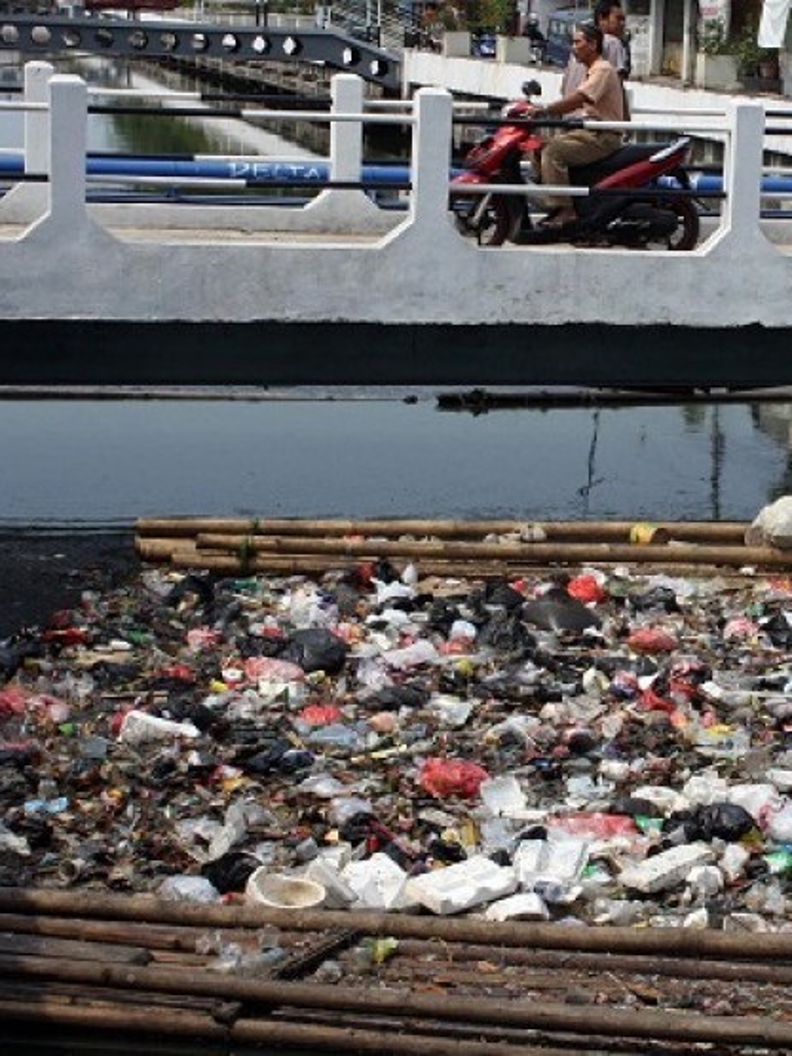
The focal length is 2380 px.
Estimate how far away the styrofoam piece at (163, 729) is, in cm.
1002.3
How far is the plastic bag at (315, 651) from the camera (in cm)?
1132.4
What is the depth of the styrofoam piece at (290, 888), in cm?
828.1
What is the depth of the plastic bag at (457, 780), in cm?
957.0
